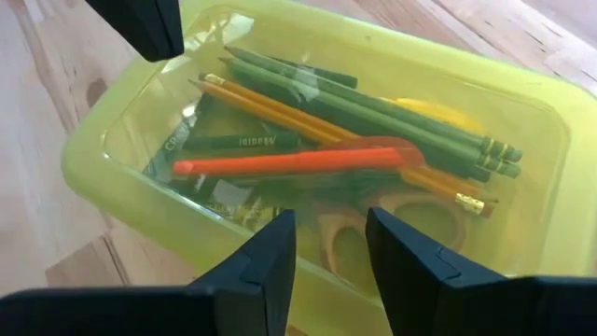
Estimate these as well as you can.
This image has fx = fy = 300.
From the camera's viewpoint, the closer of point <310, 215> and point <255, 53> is point <310, 215>.
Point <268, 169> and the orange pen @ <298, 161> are 1.9 cm apart.
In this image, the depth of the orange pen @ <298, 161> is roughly 17.4 cm.
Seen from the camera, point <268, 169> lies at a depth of 17.6 cm.
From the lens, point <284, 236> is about 8.1 cm away.
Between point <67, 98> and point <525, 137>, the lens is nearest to point <525, 137>.
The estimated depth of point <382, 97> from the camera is 19.2 cm.
